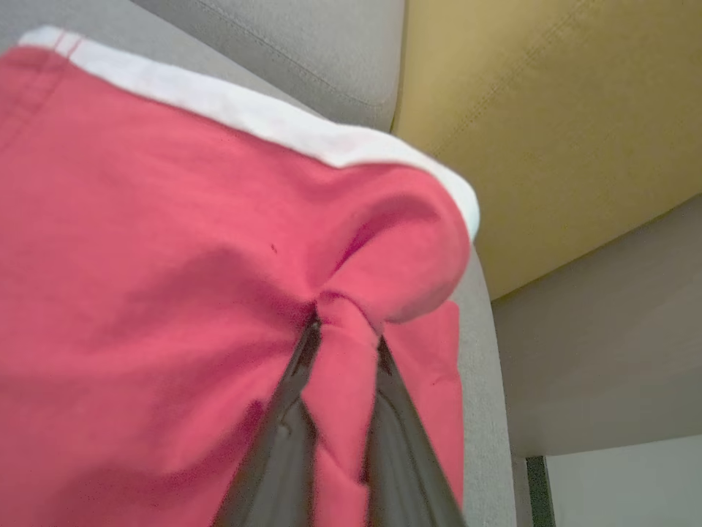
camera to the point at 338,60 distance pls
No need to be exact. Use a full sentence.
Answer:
Seen from the camera, the point at 338,60 lies at a depth of 47 centimetres.
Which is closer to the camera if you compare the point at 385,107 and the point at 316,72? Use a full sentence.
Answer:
Of the point at 385,107 and the point at 316,72, the shallower in depth is the point at 316,72.
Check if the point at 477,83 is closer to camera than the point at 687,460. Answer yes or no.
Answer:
yes
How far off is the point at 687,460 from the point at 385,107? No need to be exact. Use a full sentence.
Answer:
From the point at 385,107 to the point at 687,460 it is 70 centimetres.
